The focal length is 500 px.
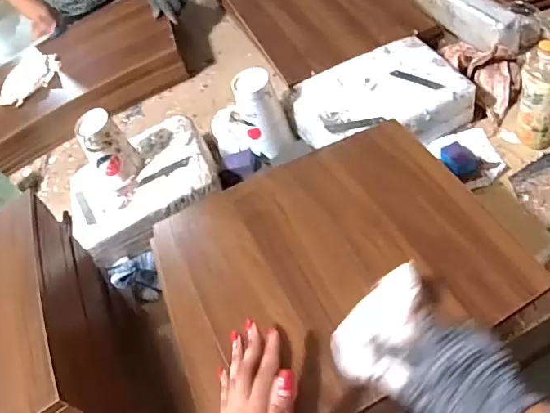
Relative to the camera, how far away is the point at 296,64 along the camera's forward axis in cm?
96.9

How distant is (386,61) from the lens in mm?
886

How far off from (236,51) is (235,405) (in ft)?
2.996

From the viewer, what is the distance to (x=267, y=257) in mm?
577

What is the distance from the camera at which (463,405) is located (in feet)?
1.188

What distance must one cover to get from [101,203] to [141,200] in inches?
3.28

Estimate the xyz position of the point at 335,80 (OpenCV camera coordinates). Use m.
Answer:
(0.104, -0.229, 0.892)

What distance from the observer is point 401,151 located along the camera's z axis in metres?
0.610

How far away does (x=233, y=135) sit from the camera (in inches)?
38.03

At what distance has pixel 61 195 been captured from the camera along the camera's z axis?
1.095 meters

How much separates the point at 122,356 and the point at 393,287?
0.390 meters

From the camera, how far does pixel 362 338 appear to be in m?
0.445

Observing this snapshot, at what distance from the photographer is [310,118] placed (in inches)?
33.71

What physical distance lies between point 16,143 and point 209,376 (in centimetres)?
88.4

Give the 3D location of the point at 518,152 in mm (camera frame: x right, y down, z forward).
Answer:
(422, -104, 808)

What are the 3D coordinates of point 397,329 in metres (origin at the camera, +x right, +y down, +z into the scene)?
(0.110, 0.111, 0.436)
